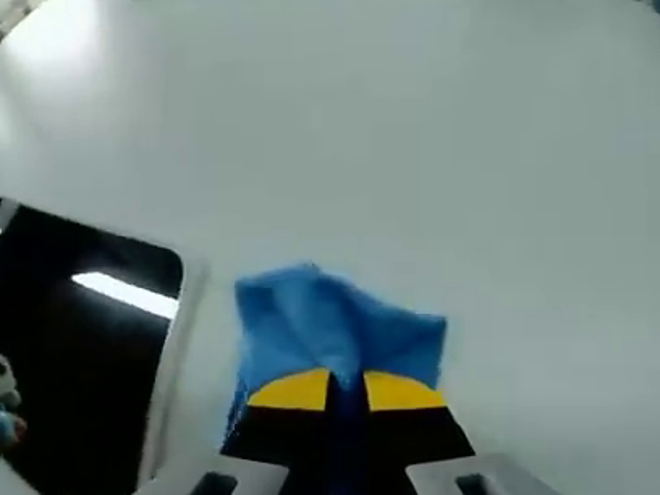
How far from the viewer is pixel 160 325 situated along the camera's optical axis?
0.139m

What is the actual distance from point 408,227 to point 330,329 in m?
0.072

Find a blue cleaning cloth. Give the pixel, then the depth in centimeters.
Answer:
(337, 345), 11.5 centimeters

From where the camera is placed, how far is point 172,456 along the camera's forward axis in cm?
11.8

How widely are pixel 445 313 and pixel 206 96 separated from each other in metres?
0.204

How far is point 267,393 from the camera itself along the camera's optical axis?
0.094 metres

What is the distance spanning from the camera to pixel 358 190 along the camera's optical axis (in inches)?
6.86

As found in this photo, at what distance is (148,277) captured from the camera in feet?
0.486

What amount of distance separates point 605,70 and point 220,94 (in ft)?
1.286

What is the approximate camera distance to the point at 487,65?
227mm

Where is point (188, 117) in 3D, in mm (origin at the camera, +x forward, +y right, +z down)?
(201, -95, -85)

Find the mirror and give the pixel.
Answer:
(70,338)

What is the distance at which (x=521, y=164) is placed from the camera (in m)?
0.182

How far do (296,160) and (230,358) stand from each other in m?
0.109

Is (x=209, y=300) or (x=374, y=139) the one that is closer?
(x=209, y=300)

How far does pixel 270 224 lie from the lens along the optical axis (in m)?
0.166

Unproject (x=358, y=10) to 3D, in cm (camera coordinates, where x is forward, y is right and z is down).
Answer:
(26.3, 2.7, -22.1)

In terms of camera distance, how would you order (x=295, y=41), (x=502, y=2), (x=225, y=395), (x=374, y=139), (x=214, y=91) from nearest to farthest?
(x=225, y=395)
(x=374, y=139)
(x=214, y=91)
(x=295, y=41)
(x=502, y=2)

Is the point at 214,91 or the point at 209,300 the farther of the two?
the point at 214,91
